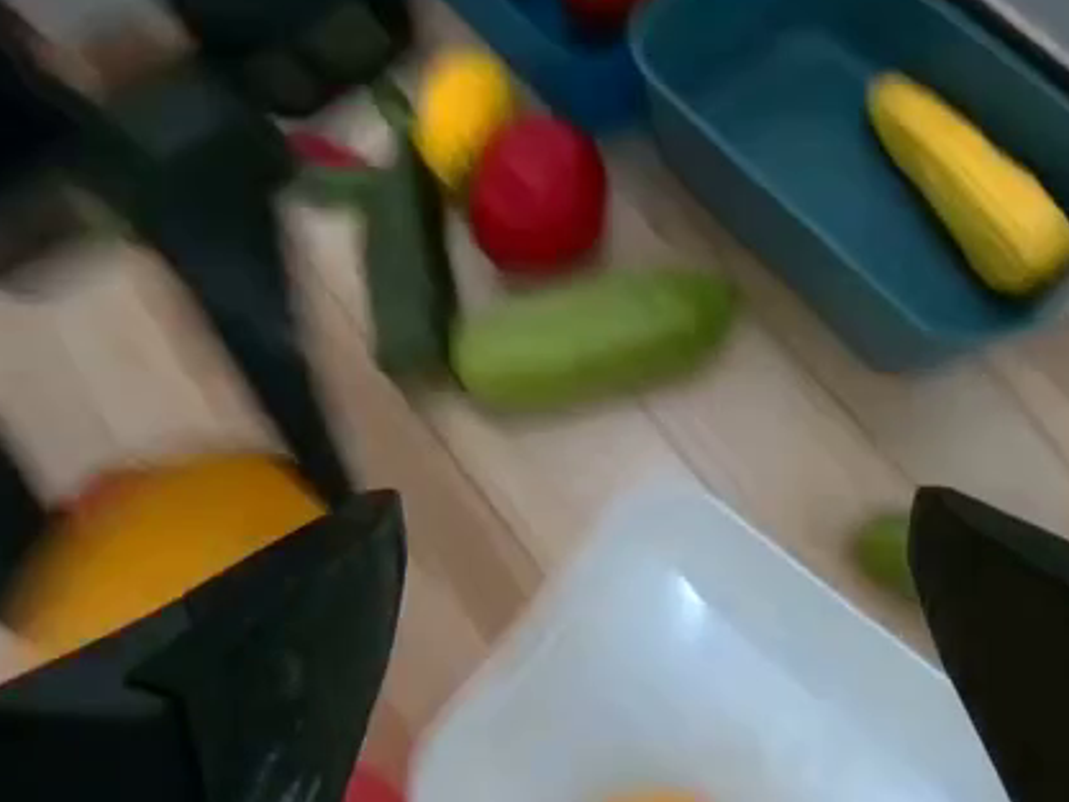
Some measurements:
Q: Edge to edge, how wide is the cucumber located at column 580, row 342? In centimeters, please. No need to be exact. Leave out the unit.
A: 5
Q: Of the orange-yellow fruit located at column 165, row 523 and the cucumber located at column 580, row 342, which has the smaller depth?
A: orange-yellow fruit
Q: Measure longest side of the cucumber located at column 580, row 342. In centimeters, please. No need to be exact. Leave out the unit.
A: 12
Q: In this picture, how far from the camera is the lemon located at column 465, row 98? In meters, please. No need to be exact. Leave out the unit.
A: 0.38
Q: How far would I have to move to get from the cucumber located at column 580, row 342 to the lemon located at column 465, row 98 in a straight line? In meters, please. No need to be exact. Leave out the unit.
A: 0.13
